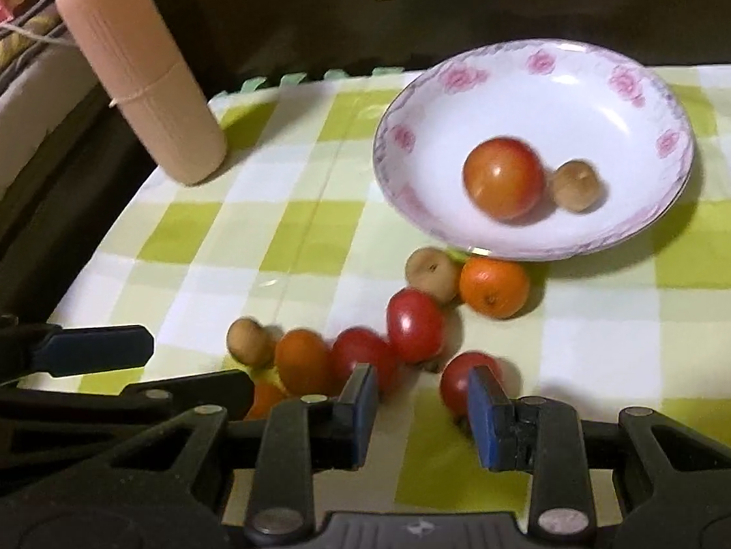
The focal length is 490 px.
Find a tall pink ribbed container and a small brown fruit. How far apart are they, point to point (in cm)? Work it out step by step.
Tall pink ribbed container: pixel (145, 71), depth ≈ 26.9 cm
Small brown fruit: pixel (574, 184), depth ≈ 24.1 cm
Offset across the image ≈ 27.8 cm
Depth offset = 26.9 − 24.1 = 2.8 cm
Straight-line distance = √(offset across the image² + depth offset²) = √(27.8² + 2.8²) = 27.9 cm
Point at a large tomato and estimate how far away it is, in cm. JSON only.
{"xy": [503, 179], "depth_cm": 23.7}
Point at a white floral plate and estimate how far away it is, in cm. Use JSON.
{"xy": [630, 124], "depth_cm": 27.7}
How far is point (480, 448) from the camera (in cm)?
10.7
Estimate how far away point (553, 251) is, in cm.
21.6
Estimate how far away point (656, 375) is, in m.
0.202
